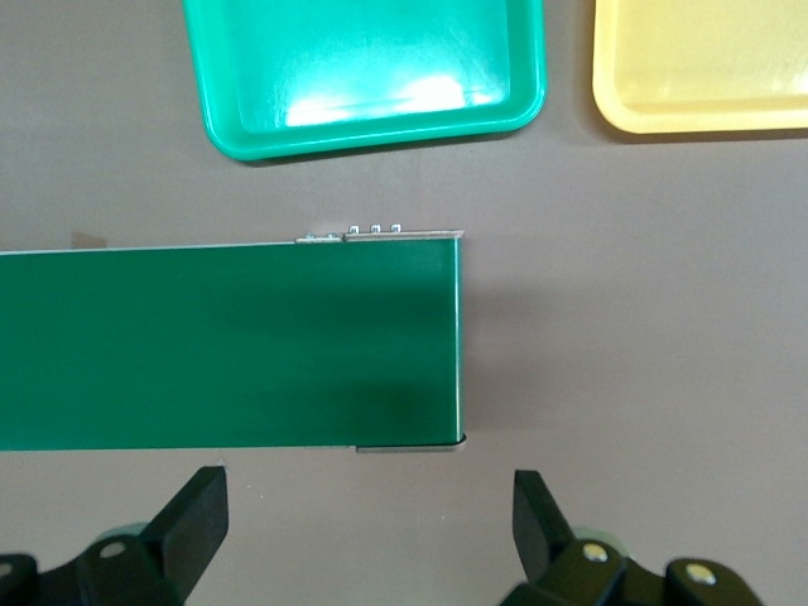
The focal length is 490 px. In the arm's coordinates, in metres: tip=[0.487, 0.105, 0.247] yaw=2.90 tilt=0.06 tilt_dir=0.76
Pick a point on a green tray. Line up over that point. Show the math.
Green tray: pixel (301, 76)
Where the gripper would land: (398, 345)
Error right in the image ≈ -0.075 m
Error up in the image ≈ 0.198 m
Image right, in the arm's axes = (cos(yaw), sin(yaw)) = (cos(2.90), sin(2.90)) = (-0.971, 0.239)
Image up, in the arm's axes = (-sin(yaw), cos(yaw)) = (-0.239, -0.971)
Move = error right * image right + error up * image up = -0.075 * (-0.971, 0.239) + 0.198 * (-0.239, -0.971) = (0.026, -0.210) m
Target = tip + move = (0.487, 0.105) + (0.026, -0.210) = (0.513, -0.105) m
Length of the move = sqrt(0.026^2 + (-0.210)^2) = 0.212 m
Lined up to begin with (within 0.02 m)? 0.212 >= 0.02, so no
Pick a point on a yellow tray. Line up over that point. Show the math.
Yellow tray: pixel (683, 66)
Where the gripper would land: (398, 345)
Error right in the image ≈ 0.216 m
Error up in the image ≈ 0.198 m
Image right, in the arm's axes = (cos(yaw), sin(yaw)) = (cos(2.90), sin(2.90)) = (-0.971, 0.239)
Image up, in the arm's axes = (-sin(yaw), cos(yaw)) = (-0.239, -0.971)
Move = error right * image right + error up * image up = 0.216 * (-0.971, 0.239) + 0.198 * (-0.239, -0.971) = (-0.257, -0.141) m
Target = tip + move = (0.487, 0.105) + (-0.257, -0.141) = (0.230, -0.036) m
Length of the move = sqrt((-0.257)^2 + (-0.141)^2) = 0.293 m
Lined up to begin with (within 0.02 m)? 0.293 >= 0.02, so no
